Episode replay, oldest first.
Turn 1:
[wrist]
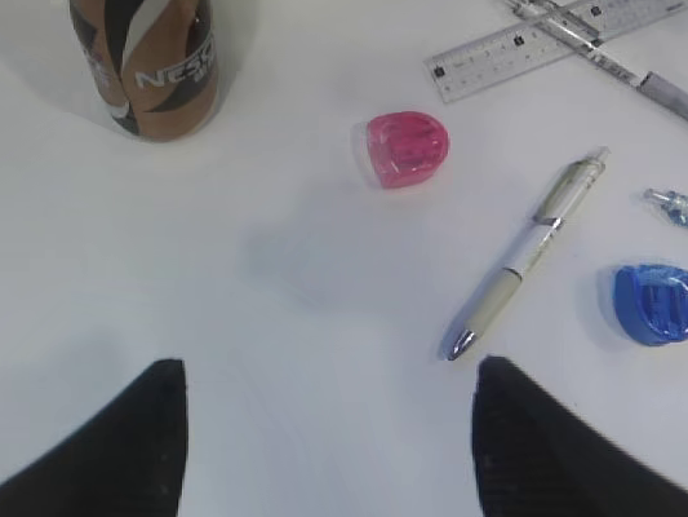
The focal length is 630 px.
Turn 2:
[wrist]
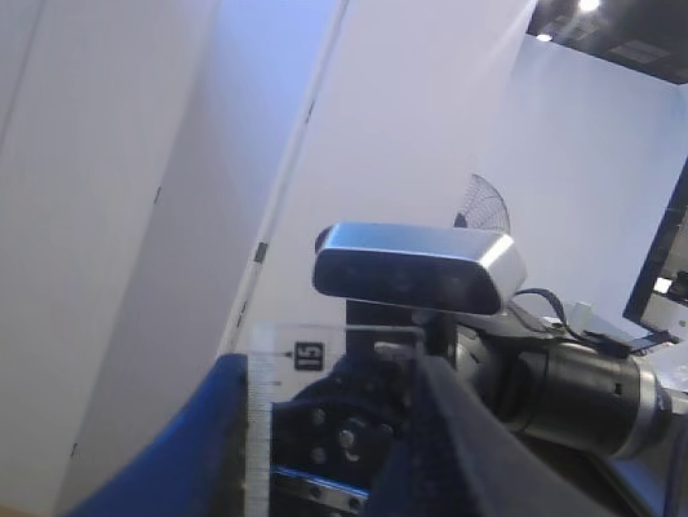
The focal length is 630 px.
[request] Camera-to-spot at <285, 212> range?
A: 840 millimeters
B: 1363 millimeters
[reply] B: 1363 millimeters
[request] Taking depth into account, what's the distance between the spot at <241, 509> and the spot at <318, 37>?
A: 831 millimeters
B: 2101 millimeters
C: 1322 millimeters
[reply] C: 1322 millimeters
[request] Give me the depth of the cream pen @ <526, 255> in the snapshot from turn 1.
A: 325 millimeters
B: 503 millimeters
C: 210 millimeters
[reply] A: 325 millimeters
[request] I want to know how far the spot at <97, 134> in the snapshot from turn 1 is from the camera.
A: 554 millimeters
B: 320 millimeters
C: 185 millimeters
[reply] B: 320 millimeters
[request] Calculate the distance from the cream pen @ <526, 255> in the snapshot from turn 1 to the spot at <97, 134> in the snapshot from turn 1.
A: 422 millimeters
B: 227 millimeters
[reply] B: 227 millimeters
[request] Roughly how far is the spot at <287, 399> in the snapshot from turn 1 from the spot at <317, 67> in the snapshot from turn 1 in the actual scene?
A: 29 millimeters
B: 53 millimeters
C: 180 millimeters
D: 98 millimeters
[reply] C: 180 millimeters
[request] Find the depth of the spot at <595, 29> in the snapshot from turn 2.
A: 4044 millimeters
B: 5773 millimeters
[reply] A: 4044 millimeters
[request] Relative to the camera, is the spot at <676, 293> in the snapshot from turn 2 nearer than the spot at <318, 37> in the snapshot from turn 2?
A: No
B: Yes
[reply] A: No
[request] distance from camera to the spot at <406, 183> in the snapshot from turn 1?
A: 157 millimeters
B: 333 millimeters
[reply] B: 333 millimeters
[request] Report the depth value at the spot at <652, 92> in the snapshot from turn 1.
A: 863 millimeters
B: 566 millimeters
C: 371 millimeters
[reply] C: 371 millimeters
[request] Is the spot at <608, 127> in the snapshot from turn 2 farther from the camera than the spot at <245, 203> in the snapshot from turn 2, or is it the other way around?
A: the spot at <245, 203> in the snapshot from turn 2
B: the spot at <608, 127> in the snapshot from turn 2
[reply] B: the spot at <608, 127> in the snapshot from turn 2
